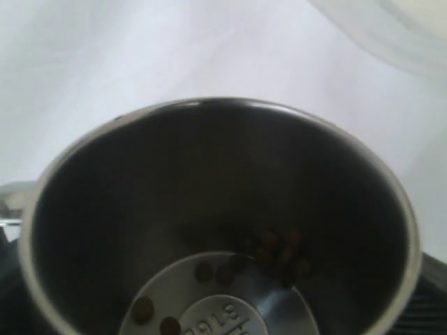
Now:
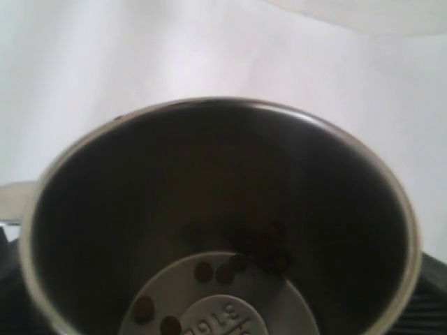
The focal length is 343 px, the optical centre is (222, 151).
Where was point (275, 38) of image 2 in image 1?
[248, 27]
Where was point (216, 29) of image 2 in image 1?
out of view
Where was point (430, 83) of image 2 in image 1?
[360, 125]
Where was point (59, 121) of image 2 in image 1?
out of view
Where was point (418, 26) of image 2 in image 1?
[370, 72]
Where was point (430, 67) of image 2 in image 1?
[366, 111]
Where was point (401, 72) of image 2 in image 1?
[341, 106]
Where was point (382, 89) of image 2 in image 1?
[321, 115]
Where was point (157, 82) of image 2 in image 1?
[114, 17]
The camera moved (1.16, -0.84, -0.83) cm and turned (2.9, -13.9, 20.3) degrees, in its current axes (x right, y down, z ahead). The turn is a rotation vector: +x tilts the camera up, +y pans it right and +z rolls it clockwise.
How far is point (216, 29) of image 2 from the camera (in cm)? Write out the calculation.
Same point in image 1: out of view, so can't triangulate
Depth by eye ≈ 33.9 cm
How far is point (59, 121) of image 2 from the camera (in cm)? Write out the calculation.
Same point in image 1: out of view, so can't triangulate
Depth by eye ≈ 36.4 cm
